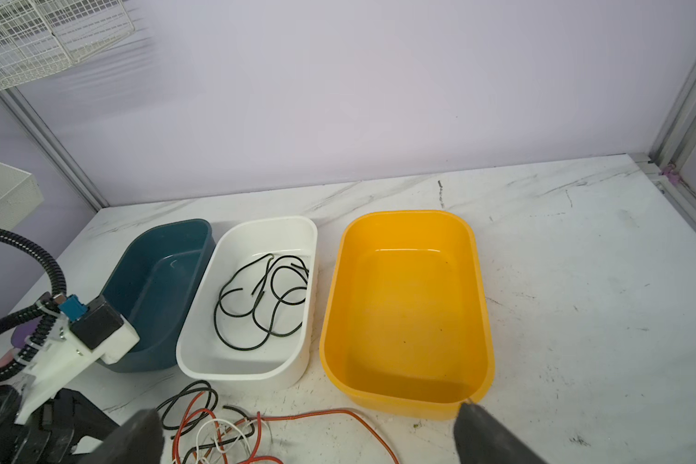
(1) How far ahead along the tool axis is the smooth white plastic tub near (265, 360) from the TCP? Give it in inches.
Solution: approximately 9.3 in
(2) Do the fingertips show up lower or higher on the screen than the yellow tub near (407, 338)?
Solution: lower
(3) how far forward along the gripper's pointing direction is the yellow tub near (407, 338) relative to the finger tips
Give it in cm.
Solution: approximately 22.4 cm
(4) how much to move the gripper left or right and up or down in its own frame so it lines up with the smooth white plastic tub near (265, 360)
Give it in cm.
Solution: 4.8 cm left; 22.1 cm down
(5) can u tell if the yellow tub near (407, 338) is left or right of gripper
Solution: right
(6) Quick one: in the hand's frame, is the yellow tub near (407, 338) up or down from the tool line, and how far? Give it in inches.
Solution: 7.0 in down
